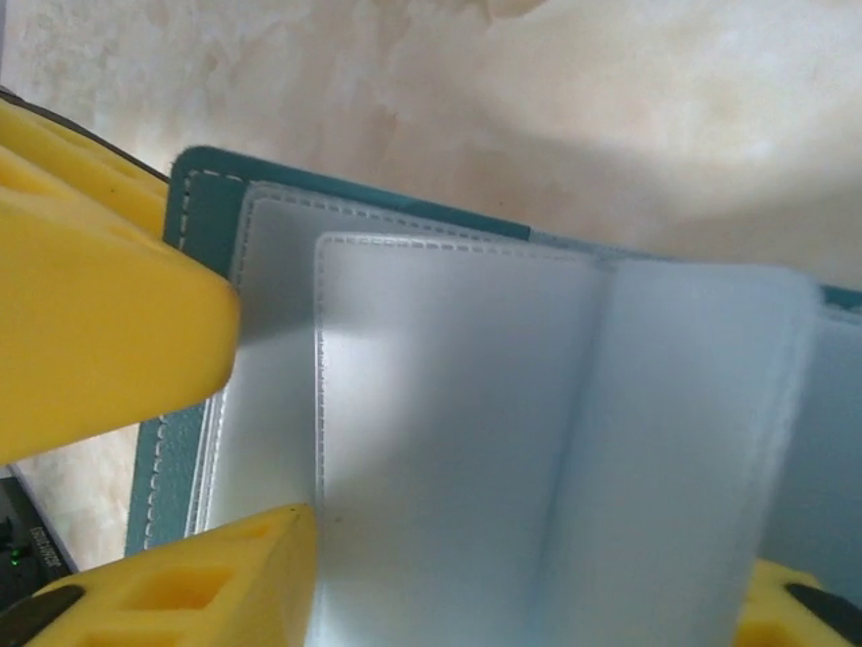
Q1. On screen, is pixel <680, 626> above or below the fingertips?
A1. Pixel <680, 626> appears below the fingertips in the photo.

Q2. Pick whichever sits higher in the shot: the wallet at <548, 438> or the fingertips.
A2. The wallet at <548, 438> is higher in the shot.

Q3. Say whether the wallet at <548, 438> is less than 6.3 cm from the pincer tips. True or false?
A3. True

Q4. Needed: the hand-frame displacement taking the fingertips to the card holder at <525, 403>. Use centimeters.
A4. The fingertips need to go 1.3 cm right, 2.9 cm up and 0.4 cm back.

